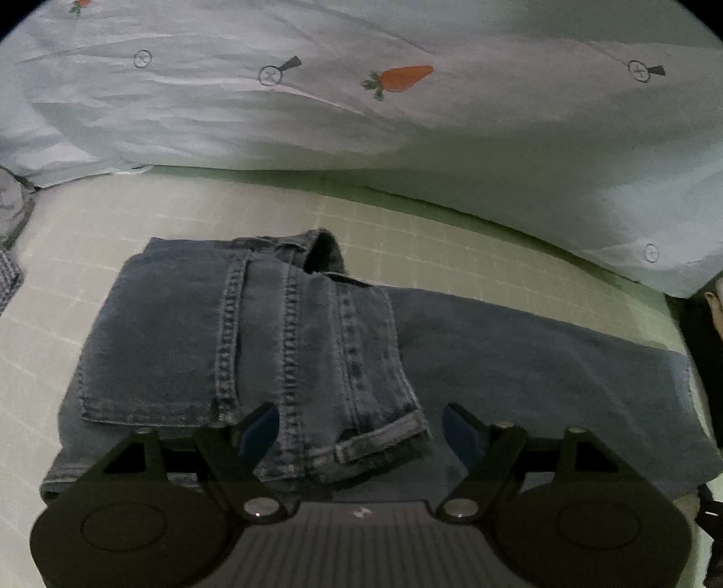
Q: So how far away from us is the surface at x=244, y=247 in this picture? Measure in m.
A: Roughly 0.261 meters
Q: i need the depth for the surface at x=485, y=220
Measure in m.
A: Roughly 0.432 meters
Q: distance from the surface at x=244, y=247 to the surface at x=485, y=220? Measure in m.
A: Roughly 0.330 meters
Q: Does the surface at x=369, y=189 appear closer to the camera than the surface at x=361, y=309 in this picture? Yes or no?
A: No
Q: Which one's nearer, the surface at x=332, y=149 or the surface at x=197, y=424?
A: The surface at x=197, y=424
Q: What is the distance between the camera and the surface at x=141, y=316? Measure in m.
A: Roughly 0.201 meters
